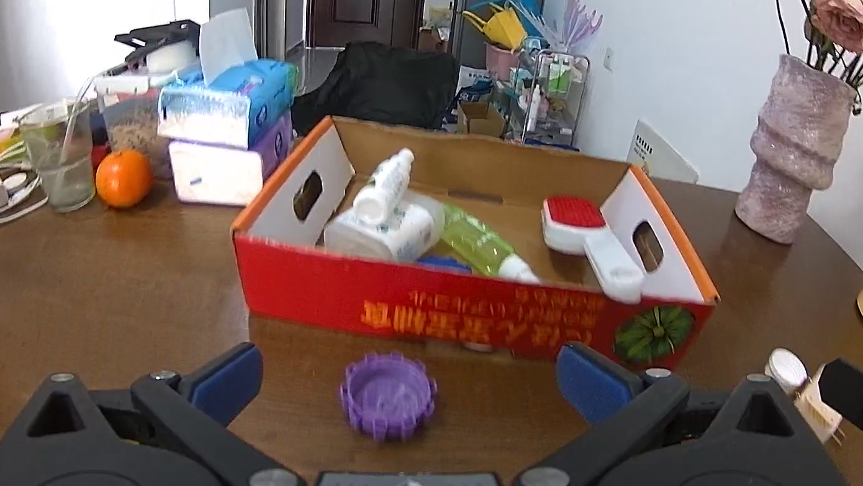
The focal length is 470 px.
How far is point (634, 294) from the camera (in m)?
0.25
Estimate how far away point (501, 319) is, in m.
0.29
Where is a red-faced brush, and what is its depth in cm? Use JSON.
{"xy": [577, 217], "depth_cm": 37.3}
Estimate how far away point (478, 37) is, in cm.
275.2
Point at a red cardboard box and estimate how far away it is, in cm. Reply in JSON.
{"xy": [470, 309], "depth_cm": 28.6}
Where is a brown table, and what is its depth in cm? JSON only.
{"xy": [72, 290], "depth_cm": 31.1}
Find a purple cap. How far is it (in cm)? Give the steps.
Location: (387, 402)
Opposite edges: (340, 398), (436, 394)
Span in the image = sqrt((436 - 340)^2 + (398 - 394)^2) = 96 px
Physical span ≈ 5.5 cm
Depth = focal length * physical span / span in the image = 470 * 5.5 / 96 = 26.9 cm
